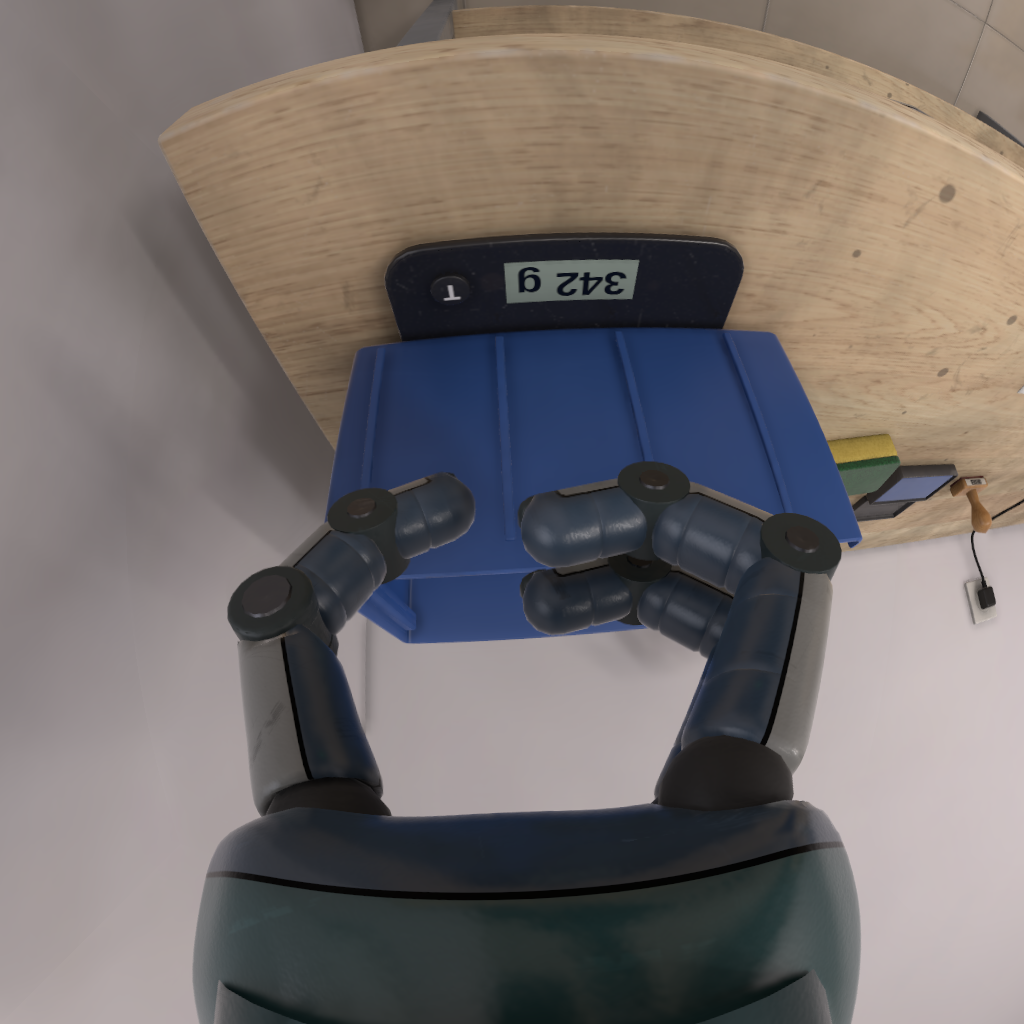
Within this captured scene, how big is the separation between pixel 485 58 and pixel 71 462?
0.274 meters

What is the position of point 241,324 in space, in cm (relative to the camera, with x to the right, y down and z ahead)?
(-24.5, -17.0, 37.6)

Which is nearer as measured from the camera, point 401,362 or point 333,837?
point 333,837

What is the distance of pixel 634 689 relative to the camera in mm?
642

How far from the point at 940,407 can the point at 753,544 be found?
0.440 meters

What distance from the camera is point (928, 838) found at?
48.0cm

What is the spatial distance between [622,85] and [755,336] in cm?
14.7

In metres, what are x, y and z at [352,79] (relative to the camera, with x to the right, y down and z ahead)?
(-0.058, -0.157, 0.123)

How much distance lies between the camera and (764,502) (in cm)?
18.6

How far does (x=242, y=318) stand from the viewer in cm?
37.7

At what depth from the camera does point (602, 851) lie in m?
0.035

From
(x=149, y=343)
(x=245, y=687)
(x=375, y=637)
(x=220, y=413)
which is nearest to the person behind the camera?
(x=245, y=687)

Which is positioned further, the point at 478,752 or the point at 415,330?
the point at 478,752

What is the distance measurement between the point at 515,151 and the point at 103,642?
322 mm

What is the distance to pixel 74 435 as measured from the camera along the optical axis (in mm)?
191

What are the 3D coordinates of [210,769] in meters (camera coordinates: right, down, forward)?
(-0.222, 0.190, 0.280)

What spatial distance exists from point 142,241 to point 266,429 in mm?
227

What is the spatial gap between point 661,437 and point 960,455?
500 millimetres

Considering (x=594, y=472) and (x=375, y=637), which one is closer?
(x=594, y=472)

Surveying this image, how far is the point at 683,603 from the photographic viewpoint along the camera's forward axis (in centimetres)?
8.9

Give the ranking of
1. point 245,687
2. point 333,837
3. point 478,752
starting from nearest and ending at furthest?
point 333,837, point 245,687, point 478,752

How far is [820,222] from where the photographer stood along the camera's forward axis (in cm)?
18.0

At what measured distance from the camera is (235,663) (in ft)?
1.130
